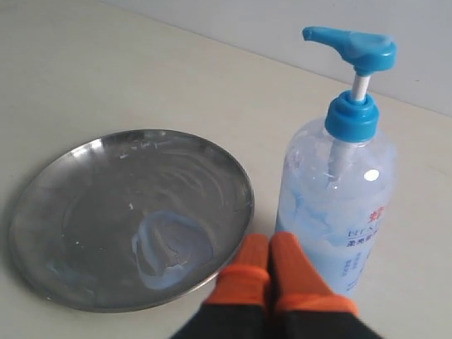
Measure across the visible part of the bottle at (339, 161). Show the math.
True span ≈ 8.1 cm
Edge pixels: (286, 154), (394, 169)
Span in pixels = √((394 − 286)² + (169 − 154)²) = 109 px
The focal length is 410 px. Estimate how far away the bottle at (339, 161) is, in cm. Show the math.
Distance = focal length × true span / span in pixels = 410 × 8.1 / 109 = 30.5 cm
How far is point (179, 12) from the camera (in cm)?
80.9
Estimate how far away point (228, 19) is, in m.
0.760
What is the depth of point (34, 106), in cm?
60.4
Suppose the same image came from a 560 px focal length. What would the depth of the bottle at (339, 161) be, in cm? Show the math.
Distance = focal length × true span / span in pixels = 560 × 8.1 / 109 = 41.6 cm
